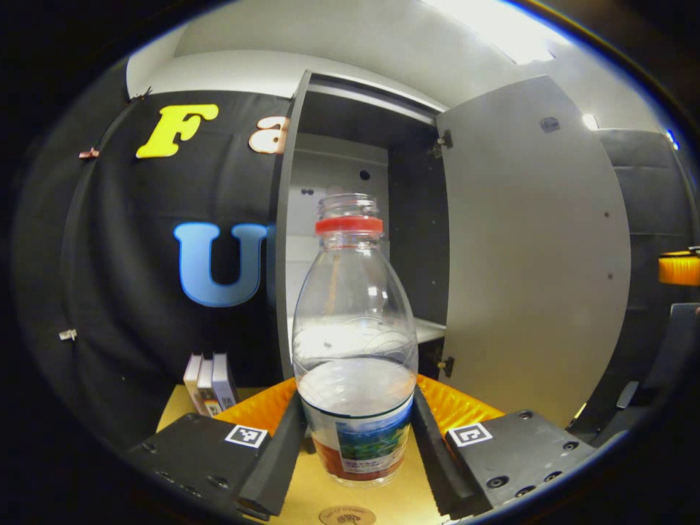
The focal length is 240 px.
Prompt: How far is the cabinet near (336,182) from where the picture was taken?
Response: about 26.9 inches

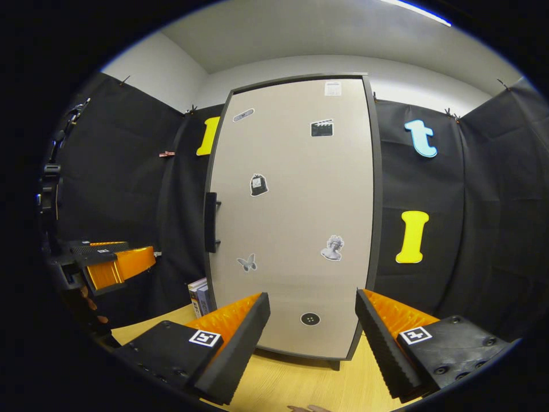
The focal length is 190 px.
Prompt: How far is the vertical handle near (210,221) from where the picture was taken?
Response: about 14.3 inches

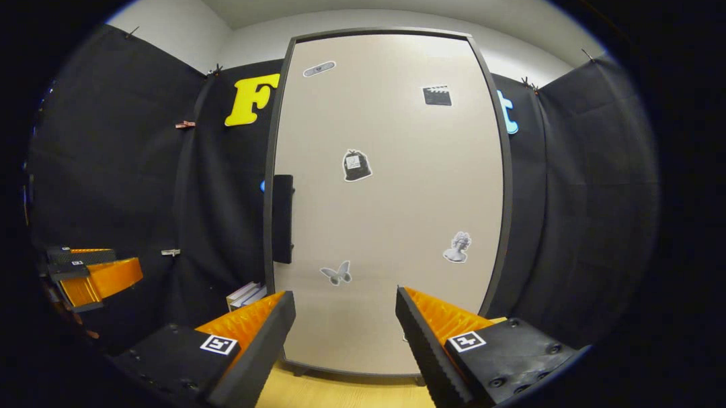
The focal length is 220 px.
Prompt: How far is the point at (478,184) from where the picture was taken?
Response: about 10.6 inches

